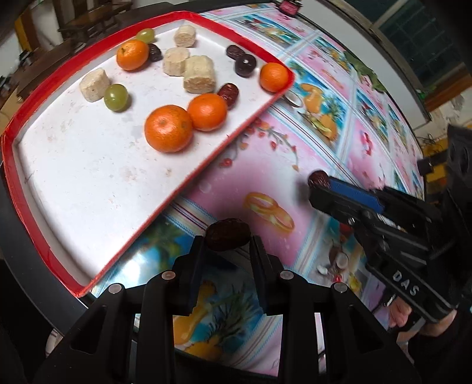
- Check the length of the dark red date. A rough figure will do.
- 3 centimetres
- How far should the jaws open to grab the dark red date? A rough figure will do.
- 2 centimetres
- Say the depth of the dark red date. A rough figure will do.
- 12 centimetres
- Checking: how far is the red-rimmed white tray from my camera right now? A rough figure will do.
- 11 centimetres
